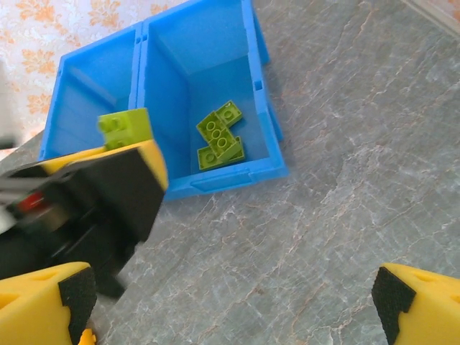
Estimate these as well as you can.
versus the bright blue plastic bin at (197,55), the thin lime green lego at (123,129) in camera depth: closer
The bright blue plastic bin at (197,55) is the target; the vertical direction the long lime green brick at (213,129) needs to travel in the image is up.
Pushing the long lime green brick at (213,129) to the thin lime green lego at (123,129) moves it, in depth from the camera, closer
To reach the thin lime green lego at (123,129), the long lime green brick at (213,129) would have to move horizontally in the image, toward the left.
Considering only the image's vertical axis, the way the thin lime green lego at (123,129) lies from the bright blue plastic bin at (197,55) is down.
